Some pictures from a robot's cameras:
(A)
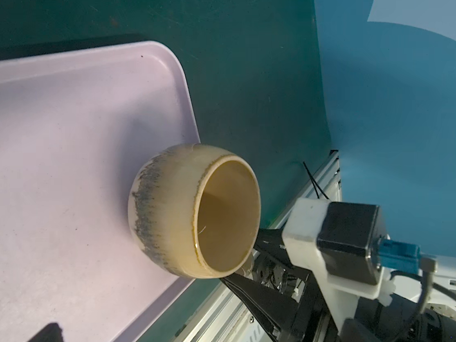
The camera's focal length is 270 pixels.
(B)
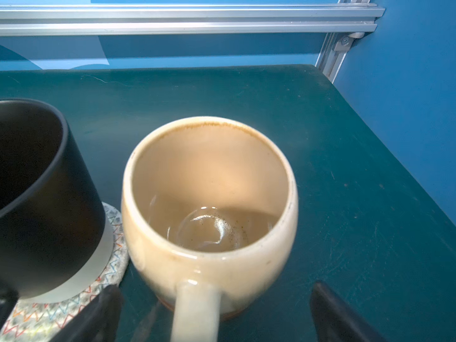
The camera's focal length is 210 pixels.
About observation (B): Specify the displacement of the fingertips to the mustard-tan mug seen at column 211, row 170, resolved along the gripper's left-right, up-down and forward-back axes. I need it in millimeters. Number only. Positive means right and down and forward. (+3, -20, +79)
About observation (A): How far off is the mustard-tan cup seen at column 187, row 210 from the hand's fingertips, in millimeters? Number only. 87
